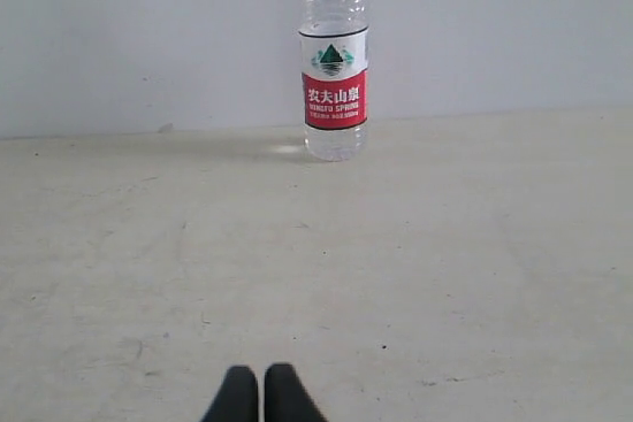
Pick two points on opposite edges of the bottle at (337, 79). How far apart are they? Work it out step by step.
Actual size ≈ 5.8 cm
Edges: (303, 81), (365, 79)
Apparent size = √((365 − 303)² + (81 − 79)²) = 62 px
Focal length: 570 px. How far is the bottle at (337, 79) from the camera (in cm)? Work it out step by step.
Distance from the camera = focal length × actual size ÷ apparent size = 570 × 5.8 ÷ 62 = 53.3 cm
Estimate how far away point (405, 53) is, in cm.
60.2
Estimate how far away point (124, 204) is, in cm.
55.8
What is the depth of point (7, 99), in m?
0.696
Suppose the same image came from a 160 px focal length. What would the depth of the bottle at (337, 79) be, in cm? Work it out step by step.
Distance from the camera = focal length × actual size ÷ apparent size = 160 × 5.8 ÷ 62 = 15.0 cm
